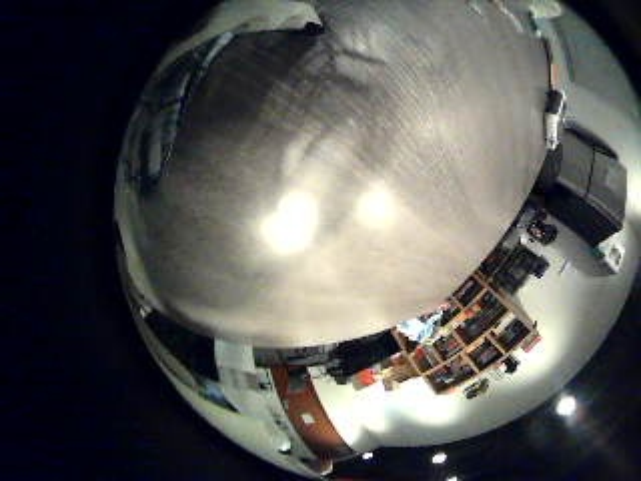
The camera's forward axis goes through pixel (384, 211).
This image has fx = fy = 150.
### Which is the more faraway one, the surface at (497,117) or the surface at (399,335)?
The surface at (399,335).

### How far off is the surface at (335,103) from whoever took this picture?
About 6.8 cm.

### So is the surface at (443,283) further from the camera than 60 cm, would you say?
No.

### Measure the straight-line distance from the surface at (425,289) to the surface at (335,103).
About 32.0 cm.

### How far away from the viewer does the surface at (425,289) sit?
About 27.7 cm.

